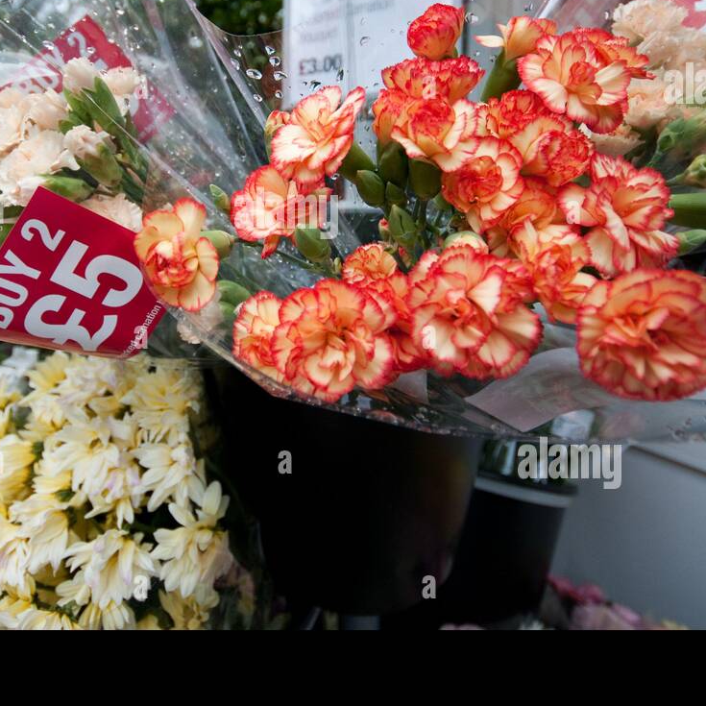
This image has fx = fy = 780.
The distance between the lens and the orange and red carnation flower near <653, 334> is 32.0 centimeters.
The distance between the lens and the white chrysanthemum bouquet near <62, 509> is 44.8 centimeters.
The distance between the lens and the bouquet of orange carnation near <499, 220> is 35.3 centimeters.
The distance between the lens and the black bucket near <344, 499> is 47.2 centimeters.
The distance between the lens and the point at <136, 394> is 47.4 centimeters.
